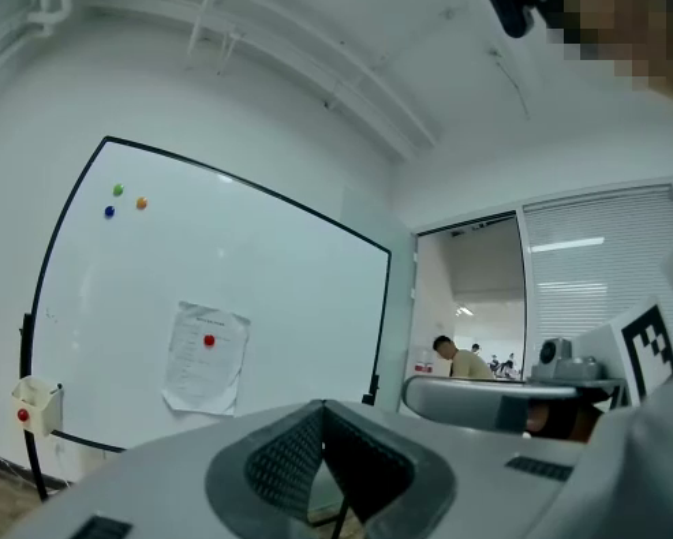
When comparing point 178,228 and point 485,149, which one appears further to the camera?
point 485,149

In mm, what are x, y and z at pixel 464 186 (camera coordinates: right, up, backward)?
(1043, 697, -1526)

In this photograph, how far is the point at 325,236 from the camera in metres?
0.750

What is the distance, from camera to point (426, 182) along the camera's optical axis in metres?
1.834

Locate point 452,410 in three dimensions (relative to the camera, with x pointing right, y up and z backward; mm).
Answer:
(67, -76, -91)

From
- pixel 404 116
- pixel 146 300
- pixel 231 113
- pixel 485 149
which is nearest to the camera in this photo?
pixel 146 300

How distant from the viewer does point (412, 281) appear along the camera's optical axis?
1706 mm

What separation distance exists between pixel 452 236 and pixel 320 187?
227.3 centimetres

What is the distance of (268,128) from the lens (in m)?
1.361

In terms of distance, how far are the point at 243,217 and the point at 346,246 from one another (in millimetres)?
386

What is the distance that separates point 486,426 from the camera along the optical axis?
78mm

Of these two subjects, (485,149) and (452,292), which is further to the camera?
(452,292)

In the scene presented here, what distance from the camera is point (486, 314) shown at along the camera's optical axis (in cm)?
240.1

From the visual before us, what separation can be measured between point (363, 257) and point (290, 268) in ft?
1.074

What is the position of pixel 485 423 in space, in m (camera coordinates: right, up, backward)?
(0.081, -0.078, -0.079)

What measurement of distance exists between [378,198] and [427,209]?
1.573 ft

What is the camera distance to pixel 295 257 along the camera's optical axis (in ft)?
2.191

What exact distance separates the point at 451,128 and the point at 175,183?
2374 mm

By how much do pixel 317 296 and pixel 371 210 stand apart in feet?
3.585

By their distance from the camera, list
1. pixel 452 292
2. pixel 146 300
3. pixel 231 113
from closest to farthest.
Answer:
pixel 146 300 < pixel 231 113 < pixel 452 292

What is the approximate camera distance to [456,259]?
2.723 metres

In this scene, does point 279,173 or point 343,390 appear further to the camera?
point 279,173

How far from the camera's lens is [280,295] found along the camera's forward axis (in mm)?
617
